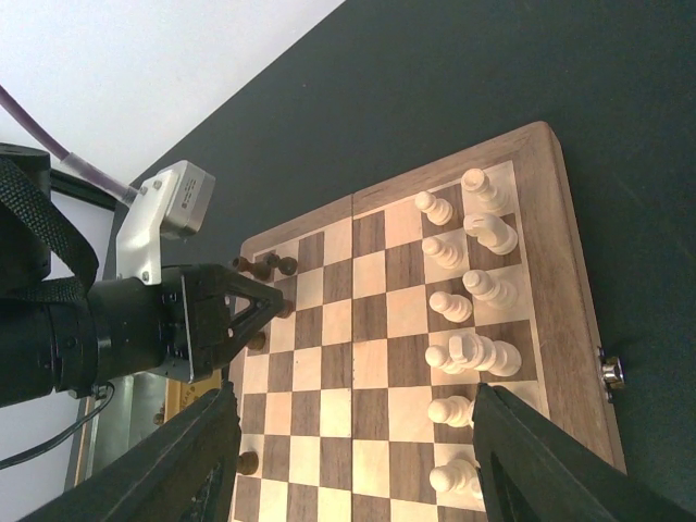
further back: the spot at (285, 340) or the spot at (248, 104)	The spot at (248, 104).
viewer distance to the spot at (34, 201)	7.1 inches.
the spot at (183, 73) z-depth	23.5 inches.
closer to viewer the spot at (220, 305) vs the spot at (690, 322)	The spot at (690, 322).
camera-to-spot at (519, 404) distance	3.1 inches.
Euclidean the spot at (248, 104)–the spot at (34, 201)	15.9 inches.
